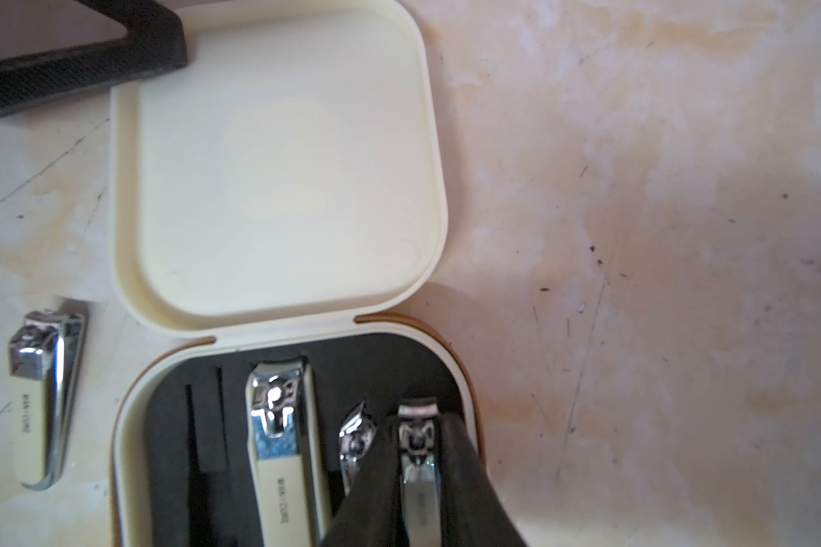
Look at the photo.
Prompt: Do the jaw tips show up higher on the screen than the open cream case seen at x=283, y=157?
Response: No.

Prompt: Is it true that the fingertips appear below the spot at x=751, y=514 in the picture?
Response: No.

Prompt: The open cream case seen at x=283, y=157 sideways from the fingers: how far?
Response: Something like 0.048 meters to the left.

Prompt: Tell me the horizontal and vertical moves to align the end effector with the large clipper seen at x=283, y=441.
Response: 0.041 meters to the left and 0.002 meters up in the gripper's frame.

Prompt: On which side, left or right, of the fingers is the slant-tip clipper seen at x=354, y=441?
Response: Looks like left.

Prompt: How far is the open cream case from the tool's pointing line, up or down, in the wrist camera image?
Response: You need 0.072 meters up.

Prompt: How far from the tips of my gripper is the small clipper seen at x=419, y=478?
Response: I'd put it at 0.010 meters.

